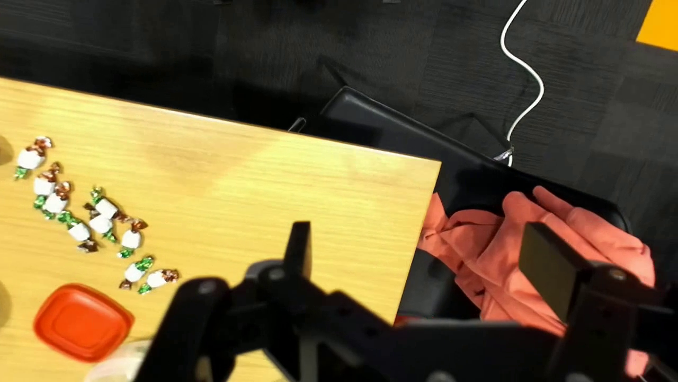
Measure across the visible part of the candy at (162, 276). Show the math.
True size ≈ 5.5 cm
Edges: (141, 285), (177, 271)
Size in pixels = √((177 - 141)² + (285 - 271)²) = 39 px
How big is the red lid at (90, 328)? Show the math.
True size ≈ 11.3 cm
Edges: (45, 301), (118, 345)
Size in pixels = √((118 - 45)² + (345 - 301)²) = 85 px
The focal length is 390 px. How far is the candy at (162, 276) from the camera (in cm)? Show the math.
Depth = focal length × true size / size in pixels = 390 × 5.5 / 39 = 55.0 cm
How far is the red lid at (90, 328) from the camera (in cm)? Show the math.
Depth = focal length × true size / size in pixels = 390 × 11.3 / 85 = 51.8 cm
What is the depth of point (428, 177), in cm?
51.0
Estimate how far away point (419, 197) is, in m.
0.52
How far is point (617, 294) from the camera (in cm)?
10.4
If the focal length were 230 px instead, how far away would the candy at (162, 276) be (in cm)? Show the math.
Depth = focal length × true size / size in pixels = 230 × 5.5 / 39 = 32.4 cm
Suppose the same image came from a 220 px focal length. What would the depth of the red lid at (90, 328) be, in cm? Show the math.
Depth = focal length × true size / size in pixels = 220 × 11.3 / 85 = 29.2 cm
